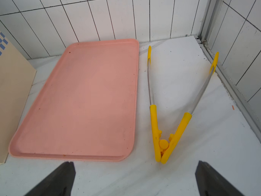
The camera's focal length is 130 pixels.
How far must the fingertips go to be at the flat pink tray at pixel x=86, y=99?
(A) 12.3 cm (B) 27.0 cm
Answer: B
